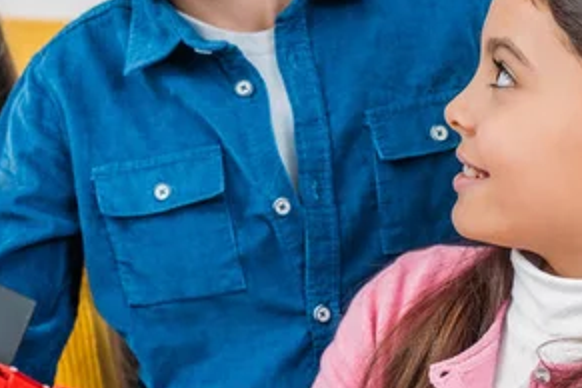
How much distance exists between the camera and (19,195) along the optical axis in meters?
1.02

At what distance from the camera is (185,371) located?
107 centimetres

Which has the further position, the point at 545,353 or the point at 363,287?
the point at 363,287

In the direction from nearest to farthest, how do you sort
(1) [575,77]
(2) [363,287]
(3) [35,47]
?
(1) [575,77], (2) [363,287], (3) [35,47]

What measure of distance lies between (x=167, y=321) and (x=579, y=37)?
0.40 meters

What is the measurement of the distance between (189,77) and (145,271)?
0.15m

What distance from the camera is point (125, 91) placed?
106 centimetres

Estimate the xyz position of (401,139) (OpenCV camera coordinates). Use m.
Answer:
(0.08, -0.04, 1.08)

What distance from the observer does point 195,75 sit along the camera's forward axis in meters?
1.06

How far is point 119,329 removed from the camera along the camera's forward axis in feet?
3.54

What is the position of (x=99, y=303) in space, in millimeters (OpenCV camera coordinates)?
(-149, 84, 1072)

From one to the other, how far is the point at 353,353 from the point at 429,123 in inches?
9.0

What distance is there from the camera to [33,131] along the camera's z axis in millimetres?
1035

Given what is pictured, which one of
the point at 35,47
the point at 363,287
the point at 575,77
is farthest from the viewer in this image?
the point at 35,47

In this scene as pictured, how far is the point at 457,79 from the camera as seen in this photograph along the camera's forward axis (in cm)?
111

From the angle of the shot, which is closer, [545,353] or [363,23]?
[545,353]

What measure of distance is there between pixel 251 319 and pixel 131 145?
0.16 metres

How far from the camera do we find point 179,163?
3.43 ft

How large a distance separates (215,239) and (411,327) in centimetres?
20

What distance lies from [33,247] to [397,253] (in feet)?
0.91

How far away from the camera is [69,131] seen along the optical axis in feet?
3.39

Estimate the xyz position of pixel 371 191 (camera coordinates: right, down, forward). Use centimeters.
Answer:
(6, 0, 107)

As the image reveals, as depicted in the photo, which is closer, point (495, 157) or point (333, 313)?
point (495, 157)
